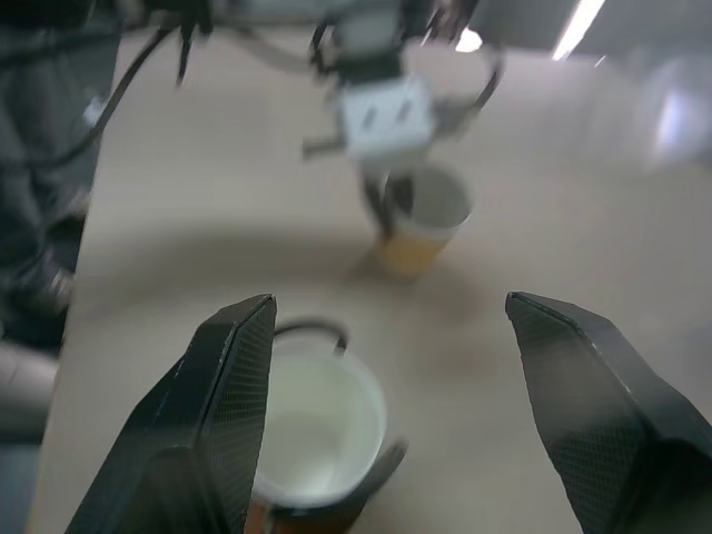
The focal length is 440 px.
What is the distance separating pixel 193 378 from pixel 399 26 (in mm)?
264

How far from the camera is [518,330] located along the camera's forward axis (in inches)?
3.85

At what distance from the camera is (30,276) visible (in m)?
0.94

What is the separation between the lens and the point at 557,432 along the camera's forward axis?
3.12 inches

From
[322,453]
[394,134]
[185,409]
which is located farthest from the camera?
[322,453]

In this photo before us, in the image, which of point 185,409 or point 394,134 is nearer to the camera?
point 185,409

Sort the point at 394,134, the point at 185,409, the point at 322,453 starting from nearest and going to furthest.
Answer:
the point at 185,409, the point at 394,134, the point at 322,453

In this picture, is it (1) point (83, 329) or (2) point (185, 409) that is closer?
(2) point (185, 409)

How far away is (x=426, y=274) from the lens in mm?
420

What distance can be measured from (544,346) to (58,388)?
32.7 cm

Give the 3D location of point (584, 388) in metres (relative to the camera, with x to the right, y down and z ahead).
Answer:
(0.038, 0.020, 0.071)

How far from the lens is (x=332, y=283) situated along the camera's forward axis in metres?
0.39

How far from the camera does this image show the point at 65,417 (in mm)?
288

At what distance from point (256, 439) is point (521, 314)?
6.1 cm

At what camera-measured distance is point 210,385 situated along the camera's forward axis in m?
0.06

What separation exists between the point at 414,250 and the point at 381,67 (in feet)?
0.52

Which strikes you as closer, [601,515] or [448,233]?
[601,515]

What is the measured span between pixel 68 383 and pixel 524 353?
31.8 centimetres

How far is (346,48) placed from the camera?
0.27m

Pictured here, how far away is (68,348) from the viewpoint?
31.6 centimetres

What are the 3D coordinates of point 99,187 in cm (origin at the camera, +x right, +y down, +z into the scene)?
(-23.9, -7.5, 41.3)

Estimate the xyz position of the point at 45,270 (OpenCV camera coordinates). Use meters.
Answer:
(-0.681, 0.010, 0.968)

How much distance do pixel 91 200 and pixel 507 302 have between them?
1.355 ft
